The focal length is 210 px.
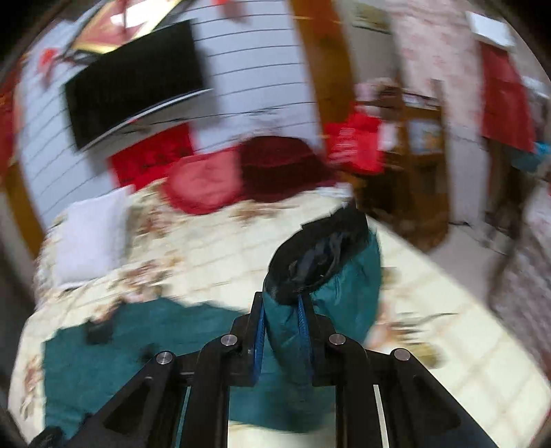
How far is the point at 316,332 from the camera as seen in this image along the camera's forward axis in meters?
0.08

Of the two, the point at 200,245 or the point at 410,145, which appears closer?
the point at 200,245

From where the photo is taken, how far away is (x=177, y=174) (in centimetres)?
88.1

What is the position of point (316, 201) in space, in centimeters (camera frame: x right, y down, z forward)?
(12.9, -13.9, 67.7)

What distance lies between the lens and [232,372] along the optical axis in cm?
6.4

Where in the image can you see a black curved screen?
[134,83]

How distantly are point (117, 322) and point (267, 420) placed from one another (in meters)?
0.36

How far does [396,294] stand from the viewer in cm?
31.4

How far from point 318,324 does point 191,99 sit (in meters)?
1.09

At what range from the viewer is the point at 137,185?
88.4cm

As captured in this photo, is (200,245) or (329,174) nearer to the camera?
(200,245)

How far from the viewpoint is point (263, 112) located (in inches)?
36.43

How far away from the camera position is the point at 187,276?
47.6 centimetres

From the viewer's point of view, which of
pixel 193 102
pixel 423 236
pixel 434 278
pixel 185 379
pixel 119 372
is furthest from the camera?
pixel 423 236

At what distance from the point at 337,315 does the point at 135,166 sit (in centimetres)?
111.6

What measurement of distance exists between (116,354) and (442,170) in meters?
1.42

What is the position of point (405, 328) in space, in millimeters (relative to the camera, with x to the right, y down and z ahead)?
(190, 125, 257)

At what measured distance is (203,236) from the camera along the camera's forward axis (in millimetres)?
635
